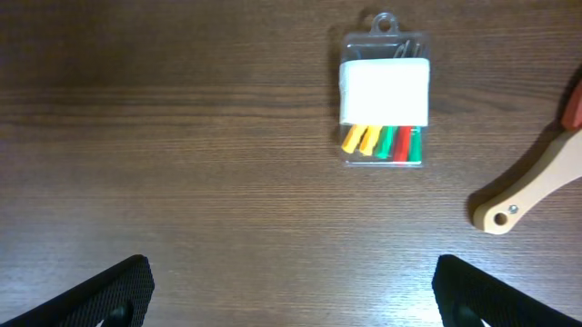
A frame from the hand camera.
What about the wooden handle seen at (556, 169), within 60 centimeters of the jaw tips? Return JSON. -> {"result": true}
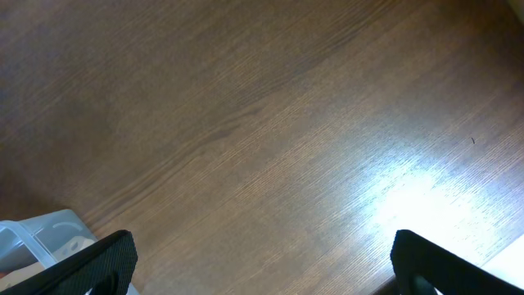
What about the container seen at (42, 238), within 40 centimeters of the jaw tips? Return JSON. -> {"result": true}
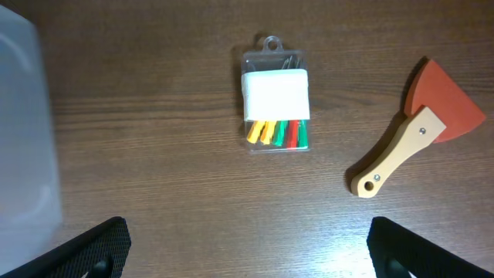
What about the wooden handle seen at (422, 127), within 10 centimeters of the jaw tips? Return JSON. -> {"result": false}
